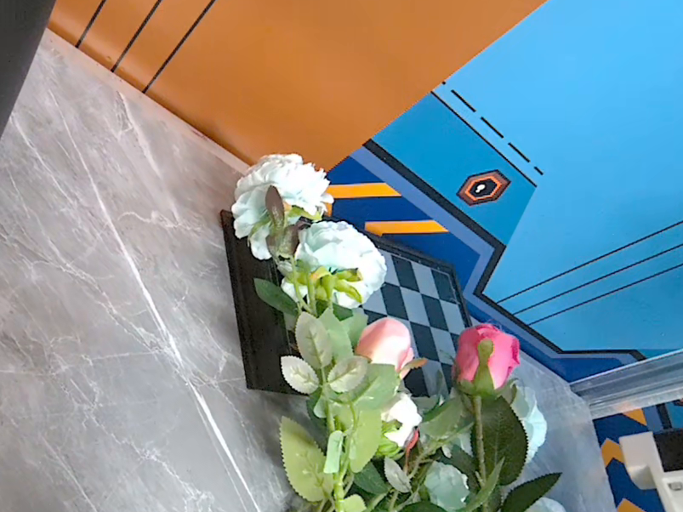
Q: In this picture, how far from the camera is point (229, 382)? Report lengths in mm. Return JSON.
A: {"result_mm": 438}
Q: Work out how far point (215, 283) is from point (283, 68). Report lengths in mm. Return JSON.
A: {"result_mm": 195}
Q: How far is point (629, 156) located from point (465, 264)? Report lengths in mm. Return JSON.
A: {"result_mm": 183}
Q: Need to know the nearer one: point (465, 264) or point (629, 156). Return JSON.
A: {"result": "point (629, 156)"}
Q: At what distance from the camera does point (283, 68) appear? Report lengths in mm. Return JSON.
A: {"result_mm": 545}
Q: Which is farther out, point (215, 283) or point (184, 472)? Return JSON.
A: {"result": "point (215, 283)"}
Q: What's the camera depth reading for point (310, 241)? Report lengths in mm. Return JSON.
A: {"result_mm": 453}
